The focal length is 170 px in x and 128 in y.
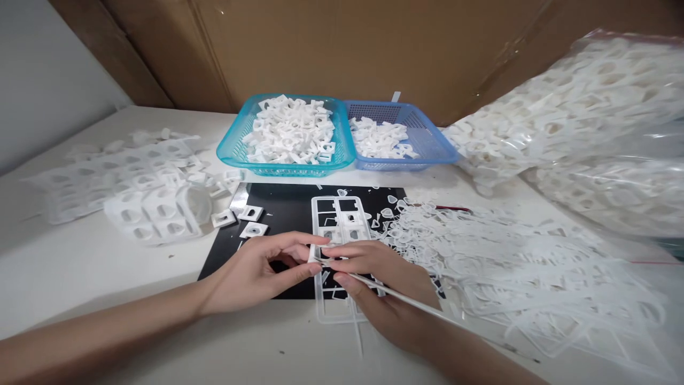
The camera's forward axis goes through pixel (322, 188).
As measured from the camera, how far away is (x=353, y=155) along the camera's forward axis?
266mm

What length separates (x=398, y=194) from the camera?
0.982 feet

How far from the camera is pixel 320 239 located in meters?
0.182

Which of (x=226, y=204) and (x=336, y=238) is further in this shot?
(x=226, y=204)

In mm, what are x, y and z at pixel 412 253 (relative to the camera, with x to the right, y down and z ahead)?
(124, 118, 229)

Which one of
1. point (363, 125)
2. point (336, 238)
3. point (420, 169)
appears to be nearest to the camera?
point (336, 238)

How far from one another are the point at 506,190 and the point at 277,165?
17.16 inches

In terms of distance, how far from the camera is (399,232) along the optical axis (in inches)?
9.75

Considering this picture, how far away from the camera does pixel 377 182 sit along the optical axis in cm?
31.5

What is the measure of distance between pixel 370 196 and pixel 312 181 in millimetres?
109

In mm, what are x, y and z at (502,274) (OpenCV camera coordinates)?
(226, 143, 209)

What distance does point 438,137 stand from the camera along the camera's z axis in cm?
33.4

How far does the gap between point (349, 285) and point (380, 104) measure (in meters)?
0.488

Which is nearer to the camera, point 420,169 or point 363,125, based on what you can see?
point 420,169

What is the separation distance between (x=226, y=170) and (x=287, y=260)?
22.6 centimetres

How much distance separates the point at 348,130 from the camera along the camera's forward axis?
309 mm

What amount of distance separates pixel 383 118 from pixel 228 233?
1.580ft

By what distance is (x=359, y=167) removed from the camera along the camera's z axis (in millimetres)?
328

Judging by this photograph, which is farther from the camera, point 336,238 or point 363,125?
point 363,125

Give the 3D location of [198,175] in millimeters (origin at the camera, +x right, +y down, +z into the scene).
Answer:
(-205, -29, 279)

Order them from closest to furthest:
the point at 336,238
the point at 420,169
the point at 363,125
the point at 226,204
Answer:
the point at 336,238
the point at 226,204
the point at 420,169
the point at 363,125

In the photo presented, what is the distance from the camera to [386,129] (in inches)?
15.60

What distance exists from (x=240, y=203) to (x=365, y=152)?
0.258 metres
